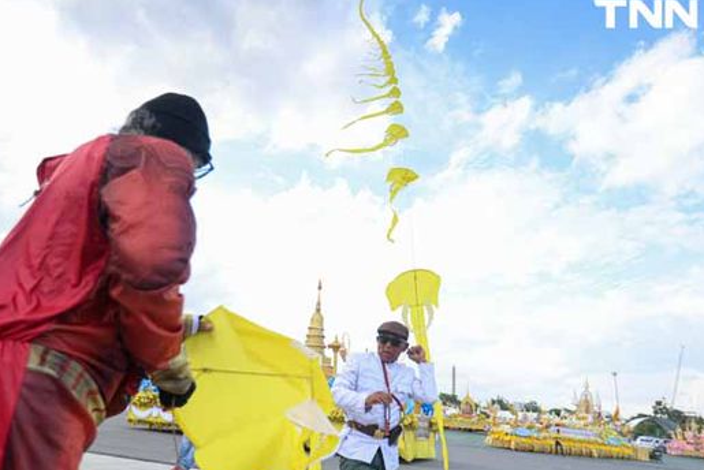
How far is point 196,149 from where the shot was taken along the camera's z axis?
188cm

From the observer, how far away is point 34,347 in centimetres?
142

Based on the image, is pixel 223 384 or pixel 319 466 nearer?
pixel 223 384

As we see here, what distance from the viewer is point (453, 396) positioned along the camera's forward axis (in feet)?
252

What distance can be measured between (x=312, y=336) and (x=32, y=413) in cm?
3808

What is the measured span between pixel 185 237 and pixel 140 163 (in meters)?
0.24

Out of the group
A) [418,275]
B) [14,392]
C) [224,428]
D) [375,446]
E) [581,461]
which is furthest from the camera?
[581,461]

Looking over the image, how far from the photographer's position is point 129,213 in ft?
4.69

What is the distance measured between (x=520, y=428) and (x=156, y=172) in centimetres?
2879

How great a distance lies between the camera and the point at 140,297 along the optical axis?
4.68 ft

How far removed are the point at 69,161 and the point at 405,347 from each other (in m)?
3.83

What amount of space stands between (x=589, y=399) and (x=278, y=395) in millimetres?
46707

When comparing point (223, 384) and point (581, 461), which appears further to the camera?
point (581, 461)

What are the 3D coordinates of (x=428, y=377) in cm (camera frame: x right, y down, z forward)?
(63, 117, 519)

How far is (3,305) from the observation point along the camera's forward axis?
145 cm

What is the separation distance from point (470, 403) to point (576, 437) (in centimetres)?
2641

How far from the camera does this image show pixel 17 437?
1.33 meters

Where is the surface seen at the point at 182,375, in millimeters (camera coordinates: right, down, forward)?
(-489, 404, 1798)

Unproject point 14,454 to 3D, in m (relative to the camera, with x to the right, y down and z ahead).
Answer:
(-0.72, 0.47, 1.32)

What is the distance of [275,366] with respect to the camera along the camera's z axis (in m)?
2.89

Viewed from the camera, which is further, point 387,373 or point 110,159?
point 387,373

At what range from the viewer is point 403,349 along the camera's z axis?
508cm

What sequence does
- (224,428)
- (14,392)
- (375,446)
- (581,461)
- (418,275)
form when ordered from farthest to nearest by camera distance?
(581,461)
(418,275)
(375,446)
(224,428)
(14,392)
